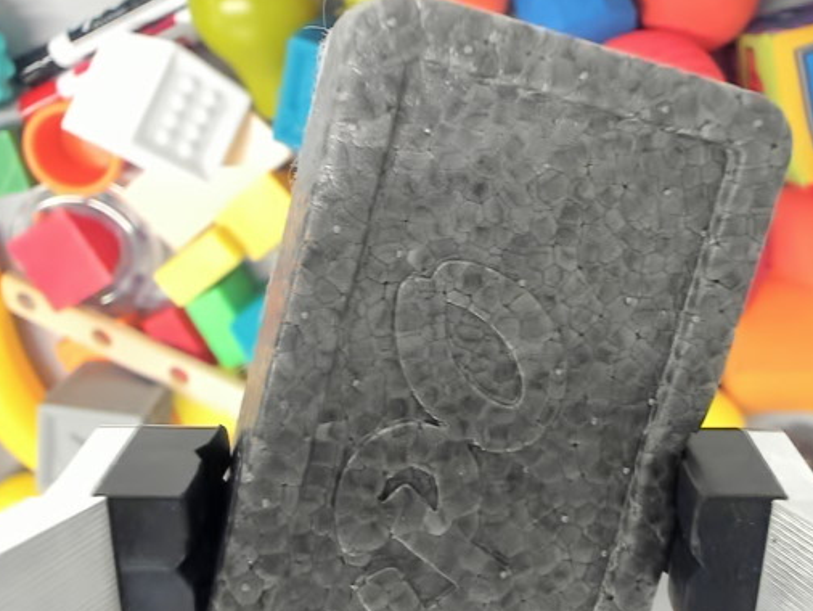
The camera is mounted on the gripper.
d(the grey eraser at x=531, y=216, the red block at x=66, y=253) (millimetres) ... 423
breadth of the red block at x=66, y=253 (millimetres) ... 49
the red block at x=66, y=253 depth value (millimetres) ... 452
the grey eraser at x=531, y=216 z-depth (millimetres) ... 99
